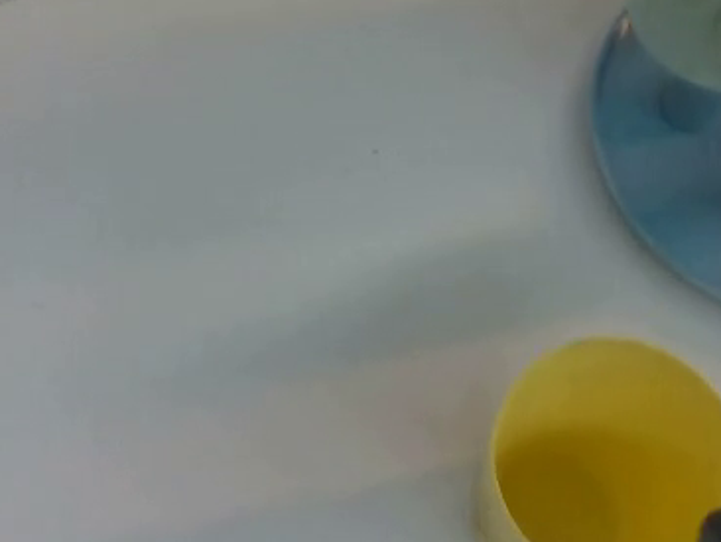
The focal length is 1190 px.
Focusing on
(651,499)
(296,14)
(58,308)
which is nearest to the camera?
(651,499)

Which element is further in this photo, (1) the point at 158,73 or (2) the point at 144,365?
(1) the point at 158,73

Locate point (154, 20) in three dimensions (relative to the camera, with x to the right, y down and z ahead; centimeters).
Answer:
(-9.7, -11.8, 56.2)

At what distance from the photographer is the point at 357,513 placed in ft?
1.489

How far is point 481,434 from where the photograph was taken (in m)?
0.471

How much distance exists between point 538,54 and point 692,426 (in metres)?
0.226

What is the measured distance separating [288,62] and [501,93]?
0.099 m

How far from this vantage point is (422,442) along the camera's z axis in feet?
1.536

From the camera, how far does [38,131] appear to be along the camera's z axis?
0.531 meters

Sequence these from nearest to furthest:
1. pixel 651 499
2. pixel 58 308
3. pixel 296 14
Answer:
pixel 651 499 → pixel 58 308 → pixel 296 14

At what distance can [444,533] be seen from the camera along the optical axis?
45.1 cm

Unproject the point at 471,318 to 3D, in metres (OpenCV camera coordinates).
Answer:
(0.046, 0.020, 0.496)

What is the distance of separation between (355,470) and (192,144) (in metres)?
0.168

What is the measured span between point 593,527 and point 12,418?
22.8cm

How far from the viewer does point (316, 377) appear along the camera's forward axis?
47.9cm

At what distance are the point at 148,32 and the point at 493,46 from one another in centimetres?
16.2

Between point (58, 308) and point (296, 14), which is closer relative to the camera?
point (58, 308)

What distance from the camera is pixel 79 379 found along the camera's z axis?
474mm

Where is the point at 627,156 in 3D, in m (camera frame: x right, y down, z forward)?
(0.118, -0.050, 0.532)

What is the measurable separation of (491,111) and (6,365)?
241mm

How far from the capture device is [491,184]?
0.527 metres

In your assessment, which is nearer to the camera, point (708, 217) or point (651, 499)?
point (651, 499)

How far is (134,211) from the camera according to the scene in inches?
20.20
